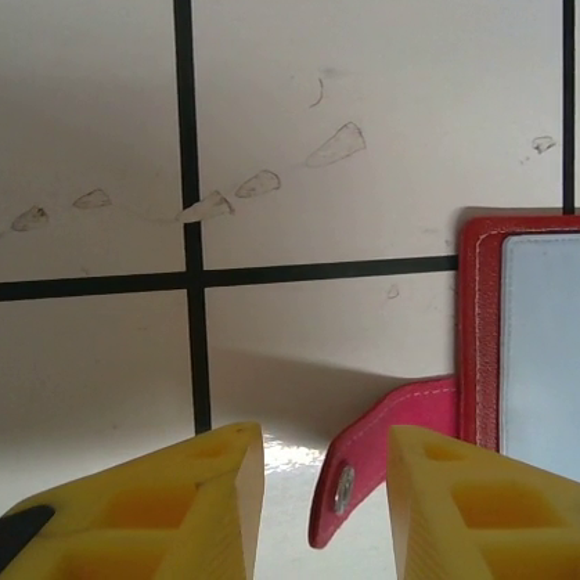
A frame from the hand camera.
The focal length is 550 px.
Query: Specify the displacement of the fingertips to the silver snap near (345, 482), resolved along the gripper's left-right, up-down and forward-back axes.
Result: Relative to the gripper's fingertips, the silver snap near (345, 482) is positioned 0.5 cm to the right, 3.5 cm down and 2.3 cm forward.
Query: Along the gripper's forward direction, how far do the fingertips have left to the red card holder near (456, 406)?
Result: Along the gripper's pointing direction, the red card holder lies ahead of the fingertips by 4.1 cm.
Query: The red card holder left of the gripper? Return a boolean.
Result: False
